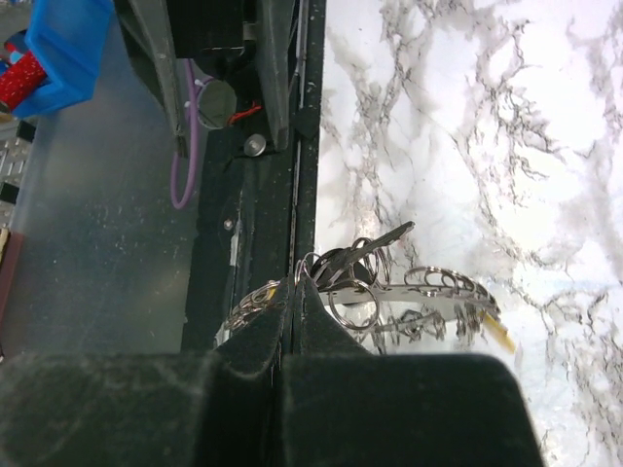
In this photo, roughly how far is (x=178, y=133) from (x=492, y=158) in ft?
0.98

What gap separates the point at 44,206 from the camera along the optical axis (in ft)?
1.95

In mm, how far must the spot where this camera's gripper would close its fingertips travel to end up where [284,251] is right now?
266

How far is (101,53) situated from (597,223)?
0.75 metres

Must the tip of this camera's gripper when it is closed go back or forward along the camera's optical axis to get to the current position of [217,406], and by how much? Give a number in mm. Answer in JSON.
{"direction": "back", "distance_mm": 108}

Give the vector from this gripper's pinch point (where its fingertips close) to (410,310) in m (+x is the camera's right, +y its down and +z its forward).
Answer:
(0.091, 0.047, 0.187)

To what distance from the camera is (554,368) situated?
0.29 metres

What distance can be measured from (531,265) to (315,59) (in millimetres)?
342

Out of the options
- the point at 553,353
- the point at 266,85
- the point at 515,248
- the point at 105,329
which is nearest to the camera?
the point at 266,85

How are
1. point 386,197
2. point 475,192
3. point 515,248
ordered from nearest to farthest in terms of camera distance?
point 515,248
point 475,192
point 386,197

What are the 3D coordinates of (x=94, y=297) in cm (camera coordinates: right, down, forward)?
(-28.8, 8.1, 49.8)

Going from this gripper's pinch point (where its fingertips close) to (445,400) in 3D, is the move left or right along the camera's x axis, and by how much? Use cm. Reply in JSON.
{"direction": "right", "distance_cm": 1.7}

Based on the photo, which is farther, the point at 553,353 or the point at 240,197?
the point at 240,197

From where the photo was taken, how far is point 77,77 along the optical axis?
0.59 metres

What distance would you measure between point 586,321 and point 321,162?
28.2 cm

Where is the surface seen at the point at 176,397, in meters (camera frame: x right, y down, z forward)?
(-0.012, 0.014, 0.032)

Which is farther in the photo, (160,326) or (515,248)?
(160,326)

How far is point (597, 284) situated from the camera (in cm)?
29.6

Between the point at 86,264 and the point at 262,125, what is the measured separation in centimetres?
31.0

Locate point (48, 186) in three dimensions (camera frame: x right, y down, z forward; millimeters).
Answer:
(-426, -79, 606)

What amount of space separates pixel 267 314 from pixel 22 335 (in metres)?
0.59

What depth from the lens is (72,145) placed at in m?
0.61

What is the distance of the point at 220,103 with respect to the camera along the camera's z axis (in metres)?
0.51

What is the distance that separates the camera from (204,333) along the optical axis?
1.368 feet

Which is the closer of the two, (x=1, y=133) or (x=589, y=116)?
(x=589, y=116)

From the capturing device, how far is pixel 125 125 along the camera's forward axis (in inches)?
22.59

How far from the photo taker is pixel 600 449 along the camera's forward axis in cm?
26.9
